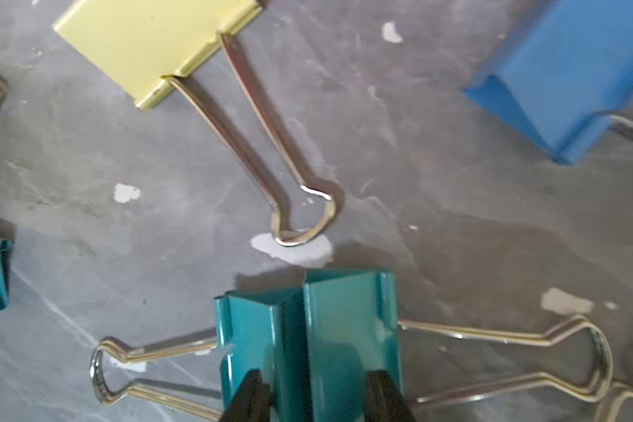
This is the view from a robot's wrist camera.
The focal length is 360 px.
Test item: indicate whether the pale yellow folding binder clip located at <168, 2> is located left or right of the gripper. Left.
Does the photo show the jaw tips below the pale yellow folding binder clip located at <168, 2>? Yes.
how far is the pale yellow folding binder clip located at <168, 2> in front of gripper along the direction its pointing Around 5.7 centimeters.
